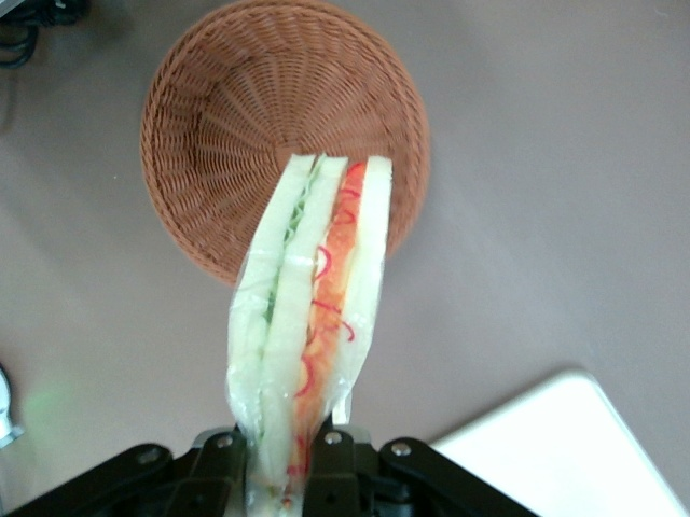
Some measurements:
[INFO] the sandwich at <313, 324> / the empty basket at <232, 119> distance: 0.378 meters
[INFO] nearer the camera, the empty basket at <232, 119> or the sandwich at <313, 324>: the sandwich
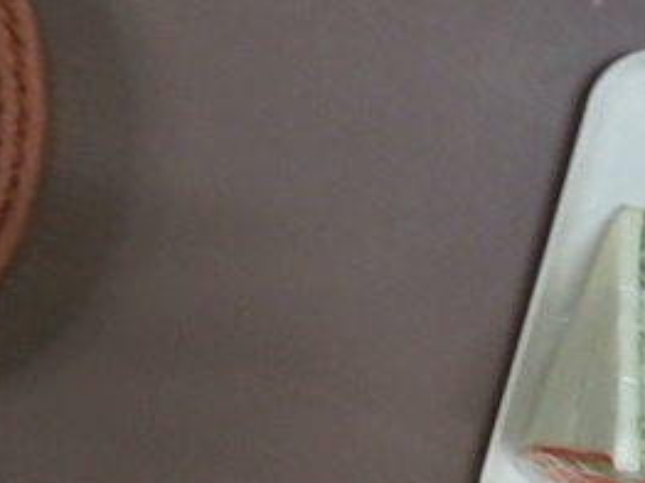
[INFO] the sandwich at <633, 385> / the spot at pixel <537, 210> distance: 0.111 meters
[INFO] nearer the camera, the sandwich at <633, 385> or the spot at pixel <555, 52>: the sandwich at <633, 385>
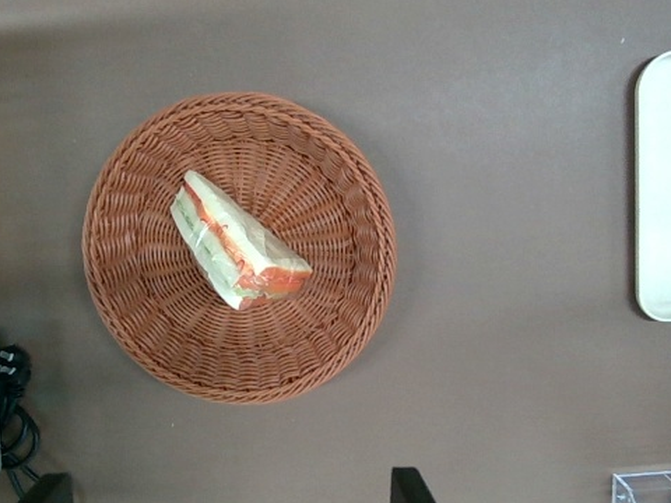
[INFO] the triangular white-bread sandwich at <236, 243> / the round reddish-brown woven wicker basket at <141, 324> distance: 0.162 meters
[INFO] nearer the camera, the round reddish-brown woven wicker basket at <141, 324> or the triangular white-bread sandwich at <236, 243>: the triangular white-bread sandwich
